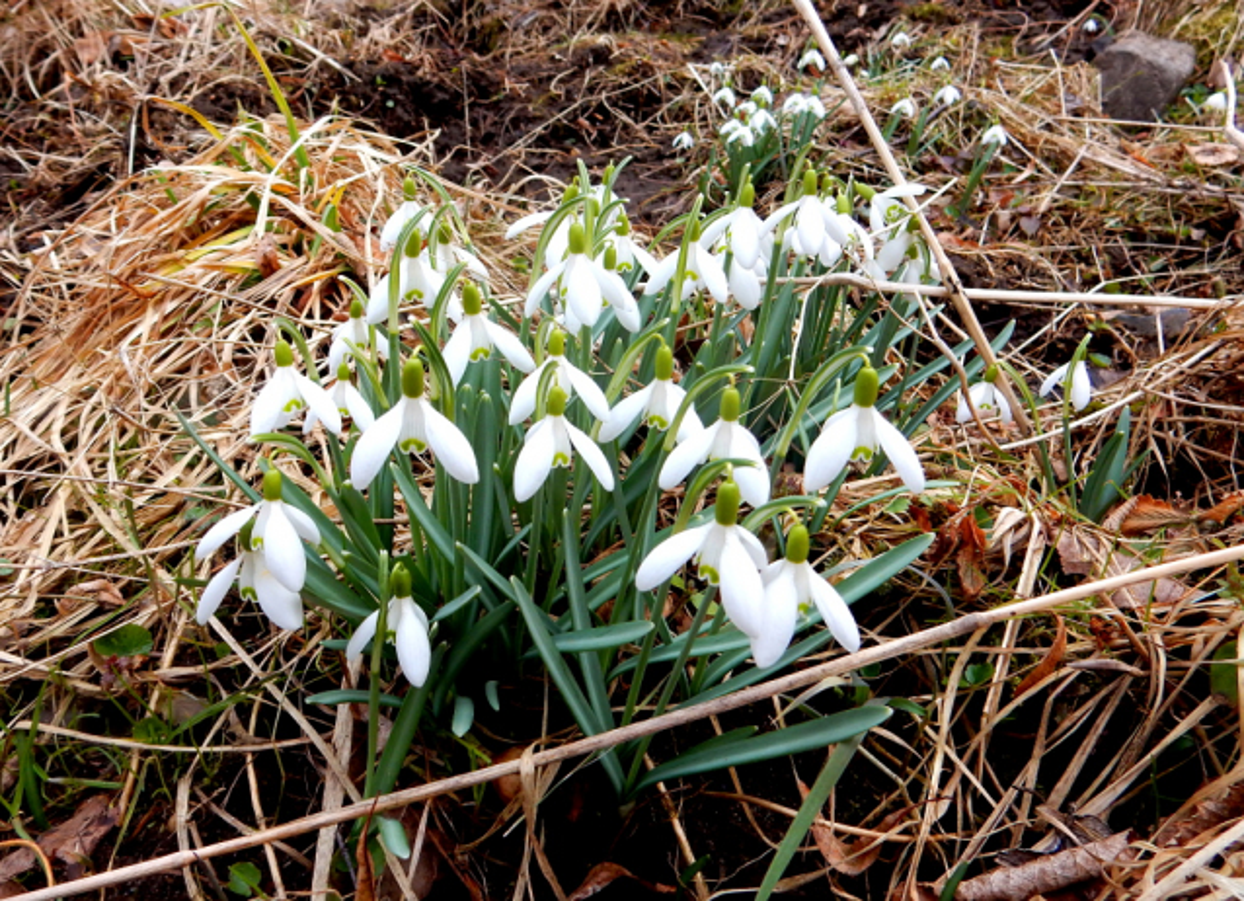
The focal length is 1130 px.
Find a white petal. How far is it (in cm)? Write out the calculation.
Position in the image: (283, 548)
Endpoints: (273, 502), (293, 589)
Span in pixels = sqrt((293 - 273)**2 + (589 - 502)**2) = 89 px
Real span ~ 2.1 cm
Distance from the camera = focal length * real span / span in pixels = 1130 * 2.1 / 89 = 26.7 cm
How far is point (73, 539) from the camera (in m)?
0.440
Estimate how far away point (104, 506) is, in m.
0.448
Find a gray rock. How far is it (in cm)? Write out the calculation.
Position in the image: (1143, 75)
Endpoints: (1102, 102), (1190, 45)
Span in pixels = sqrt((1190 - 1102)**2 + (102 - 45)**2) = 105 px
Real span ~ 9.3 cm
Distance from the camera = focal length * real span / span in pixels = 1130 * 9.3 / 105 = 100.1 cm
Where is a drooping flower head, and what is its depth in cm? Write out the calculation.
Position in the image: (860, 441)
Endpoints: (808, 453), (901, 433)
Span in pixels = sqrt((901 - 808)**2 + (453 - 433)**2) = 95 px
Real span ~ 2.4 cm
Distance from the camera = focal length * real span / span in pixels = 1130 * 2.4 / 95 = 28.5 cm
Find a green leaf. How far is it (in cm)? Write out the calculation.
Position in the image: (771, 744)
Endpoints: (640, 781), (892, 712)
Span in pixels = sqrt((892 - 640)**2 + (781 - 712)**2) = 261 px
Real span ~ 7.0 cm
Distance from the camera = focal length * real span / span in pixels = 1130 * 7.0 / 261 = 30.3 cm
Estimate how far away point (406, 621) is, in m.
0.285
